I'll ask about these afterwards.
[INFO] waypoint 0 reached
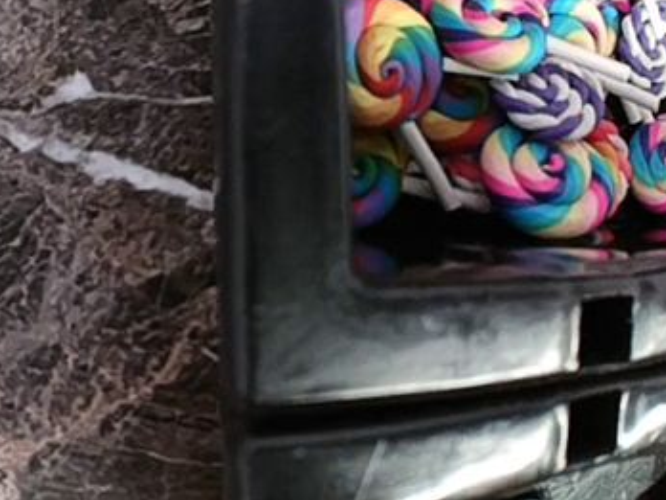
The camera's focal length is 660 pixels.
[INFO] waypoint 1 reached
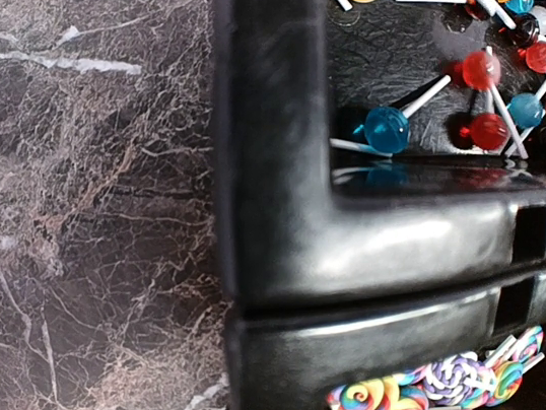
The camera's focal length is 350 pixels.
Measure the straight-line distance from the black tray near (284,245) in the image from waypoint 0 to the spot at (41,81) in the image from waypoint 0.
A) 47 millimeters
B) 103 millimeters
B)

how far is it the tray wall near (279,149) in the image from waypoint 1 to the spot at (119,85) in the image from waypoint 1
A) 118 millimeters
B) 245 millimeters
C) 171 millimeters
A)

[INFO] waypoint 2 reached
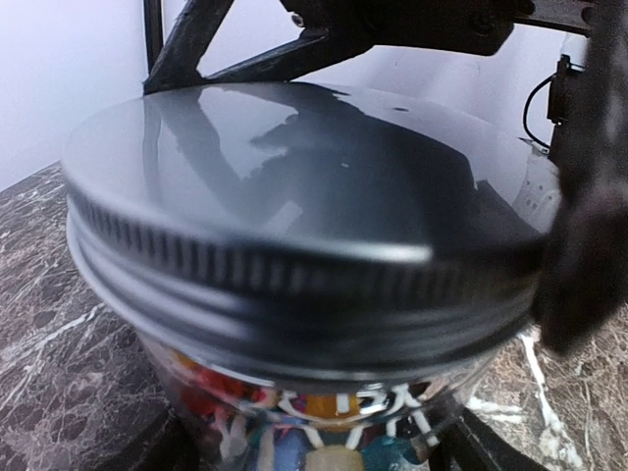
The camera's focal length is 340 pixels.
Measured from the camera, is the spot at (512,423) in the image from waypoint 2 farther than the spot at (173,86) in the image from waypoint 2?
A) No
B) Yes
B)

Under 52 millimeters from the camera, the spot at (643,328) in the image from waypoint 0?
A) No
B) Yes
A)

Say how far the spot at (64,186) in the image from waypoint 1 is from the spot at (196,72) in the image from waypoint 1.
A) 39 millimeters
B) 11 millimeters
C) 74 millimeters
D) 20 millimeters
C)

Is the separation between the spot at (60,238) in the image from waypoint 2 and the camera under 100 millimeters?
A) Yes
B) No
B)

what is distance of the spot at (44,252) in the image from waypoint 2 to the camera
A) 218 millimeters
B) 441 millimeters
A)

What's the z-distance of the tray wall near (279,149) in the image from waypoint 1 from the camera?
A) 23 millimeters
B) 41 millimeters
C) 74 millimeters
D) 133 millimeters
B)

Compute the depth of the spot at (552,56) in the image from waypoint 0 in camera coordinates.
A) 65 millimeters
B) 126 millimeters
B)

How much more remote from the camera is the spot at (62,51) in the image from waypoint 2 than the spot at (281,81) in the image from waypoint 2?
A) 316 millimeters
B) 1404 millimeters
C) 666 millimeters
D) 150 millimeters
A)

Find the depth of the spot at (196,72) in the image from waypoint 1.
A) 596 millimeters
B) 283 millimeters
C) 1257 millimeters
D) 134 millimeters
D)

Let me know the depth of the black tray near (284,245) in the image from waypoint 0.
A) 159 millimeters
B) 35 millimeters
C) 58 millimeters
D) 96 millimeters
C)

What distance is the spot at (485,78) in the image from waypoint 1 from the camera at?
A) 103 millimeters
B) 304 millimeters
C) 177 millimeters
A)

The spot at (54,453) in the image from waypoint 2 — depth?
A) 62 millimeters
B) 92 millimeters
B)

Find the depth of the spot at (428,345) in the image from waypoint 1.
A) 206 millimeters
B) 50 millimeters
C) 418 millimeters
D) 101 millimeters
B)

